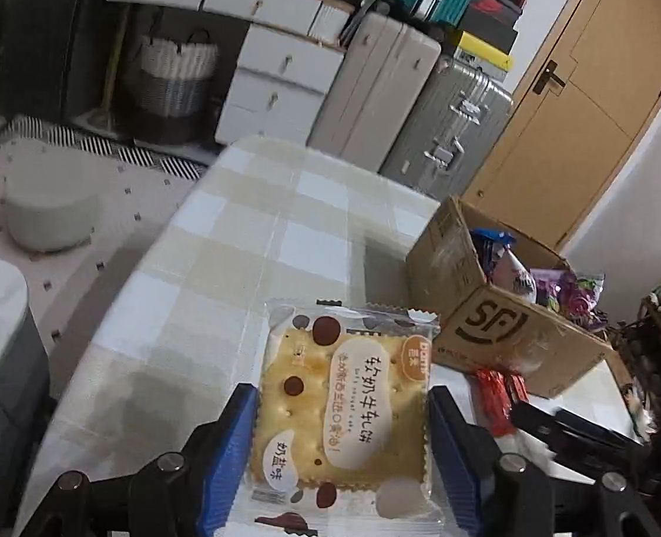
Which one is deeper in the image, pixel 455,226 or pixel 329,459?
pixel 455,226
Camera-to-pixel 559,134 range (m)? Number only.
2.12
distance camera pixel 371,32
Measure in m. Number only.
1.32
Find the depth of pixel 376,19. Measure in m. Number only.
1.28
